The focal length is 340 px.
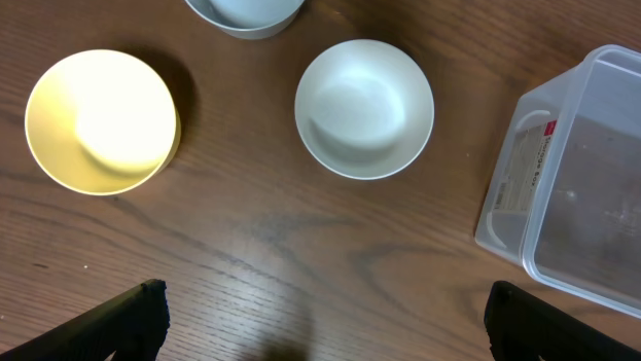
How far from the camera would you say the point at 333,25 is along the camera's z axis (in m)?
0.330

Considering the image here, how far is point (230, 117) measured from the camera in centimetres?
32.2

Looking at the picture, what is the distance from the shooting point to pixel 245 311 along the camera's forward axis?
12.57 inches

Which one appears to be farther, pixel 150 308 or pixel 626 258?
pixel 626 258

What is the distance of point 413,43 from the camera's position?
33.4 cm

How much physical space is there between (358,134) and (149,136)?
0.652 feet

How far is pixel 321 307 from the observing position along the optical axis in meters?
0.323

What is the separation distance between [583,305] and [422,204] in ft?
0.654

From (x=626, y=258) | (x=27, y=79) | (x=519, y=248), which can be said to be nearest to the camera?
(x=519, y=248)

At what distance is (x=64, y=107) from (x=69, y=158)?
0.045 m

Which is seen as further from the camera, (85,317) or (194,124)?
(194,124)

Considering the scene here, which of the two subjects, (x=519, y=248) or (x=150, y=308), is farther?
(x=519, y=248)

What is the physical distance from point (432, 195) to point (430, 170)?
0.084ft

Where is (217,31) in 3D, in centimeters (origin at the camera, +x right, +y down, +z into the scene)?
(-10.0, -14.5, 32.3)

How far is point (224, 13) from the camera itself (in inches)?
12.76

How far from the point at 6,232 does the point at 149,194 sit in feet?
0.442

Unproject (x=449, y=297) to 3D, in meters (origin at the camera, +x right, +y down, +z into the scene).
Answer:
(0.128, 0.117, 0.330)

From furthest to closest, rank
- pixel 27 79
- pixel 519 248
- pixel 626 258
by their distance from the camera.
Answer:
pixel 626 258, pixel 27 79, pixel 519 248

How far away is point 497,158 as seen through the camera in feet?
1.102

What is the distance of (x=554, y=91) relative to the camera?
286mm

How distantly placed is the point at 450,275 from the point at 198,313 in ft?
0.814

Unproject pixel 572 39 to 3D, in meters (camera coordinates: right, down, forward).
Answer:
(0.262, -0.146, 0.343)

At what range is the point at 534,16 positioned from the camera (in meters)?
0.341
